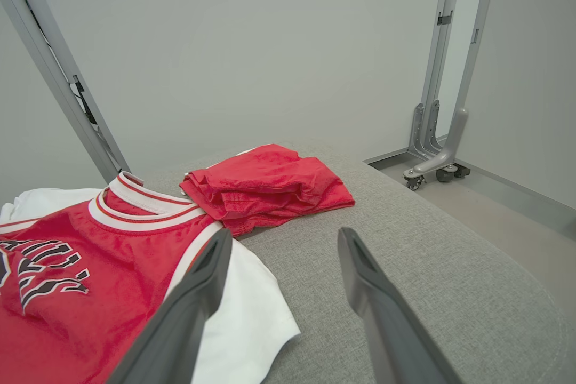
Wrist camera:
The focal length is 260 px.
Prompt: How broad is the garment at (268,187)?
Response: about 5.8 inches

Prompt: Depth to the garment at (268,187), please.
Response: about 10.1 inches

